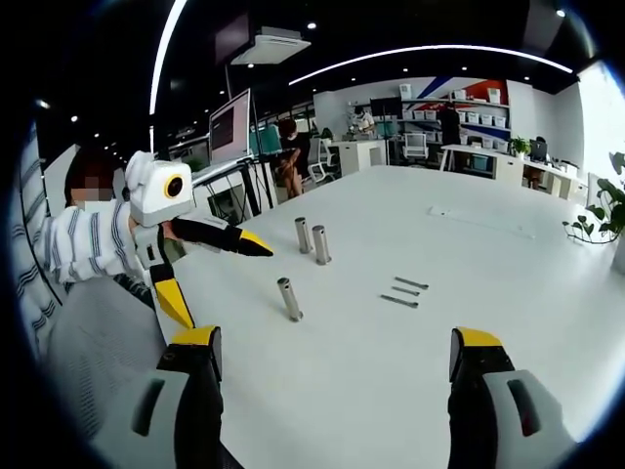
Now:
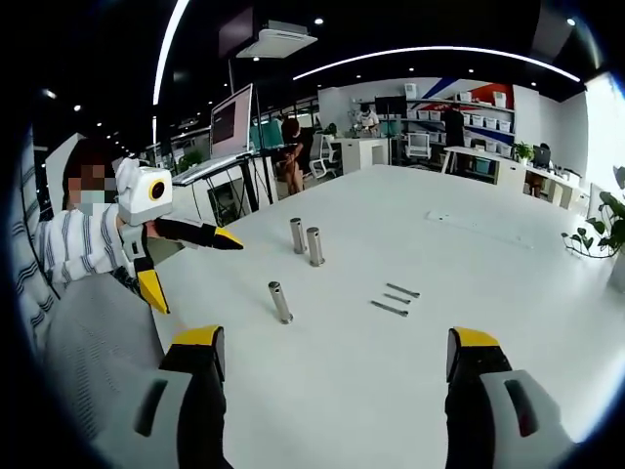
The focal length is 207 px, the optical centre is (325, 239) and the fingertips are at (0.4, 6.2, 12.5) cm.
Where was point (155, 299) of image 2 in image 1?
[174, 309]
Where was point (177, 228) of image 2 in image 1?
[196, 229]
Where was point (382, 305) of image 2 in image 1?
[392, 298]
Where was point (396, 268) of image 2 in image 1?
[401, 263]
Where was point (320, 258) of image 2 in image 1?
[327, 256]
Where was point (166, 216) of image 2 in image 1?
[184, 216]
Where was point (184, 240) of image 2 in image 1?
[203, 244]
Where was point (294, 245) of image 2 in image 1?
[299, 245]
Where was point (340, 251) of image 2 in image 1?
[345, 249]
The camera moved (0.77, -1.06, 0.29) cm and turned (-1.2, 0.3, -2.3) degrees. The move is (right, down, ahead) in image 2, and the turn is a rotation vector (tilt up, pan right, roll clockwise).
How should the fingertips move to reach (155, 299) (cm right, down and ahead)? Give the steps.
In image 1: (174, 309)
Lens distortion: too large to triangulate
Depth by eye ≈ 13.5 cm
Right of the camera ≈ -15.5 cm
Down from the camera ≈ 5.5 cm
From the fingertips = (right, down, depth) - fingertips = (-15.5, 5.5, 13.5) - (0.4, 6.2, 12.5) = (-15.9, -0.7, 1.0) cm
Is that point where the fingertips would close? no
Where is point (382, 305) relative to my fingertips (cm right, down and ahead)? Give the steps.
In image 1: (392, 298)
Lens distortion: small
With the camera's turn undone = (392, 298) rotated by (1.2, -0.3, 2.3) degrees = (388, 296)
Disparity in y = 296 - 305 = -9 px, too small to triangulate
Depth by eye ≈ 25.6 cm
Right of the camera ≈ 7.5 cm
Down from the camera ≈ 8.8 cm
From the fingertips = (right, down, depth) - fingertips = (7.5, 8.8, 25.6) - (0.4, 6.2, 12.5) = (7.1, 2.6, 13.1) cm
Is that point where the fingertips would close? no
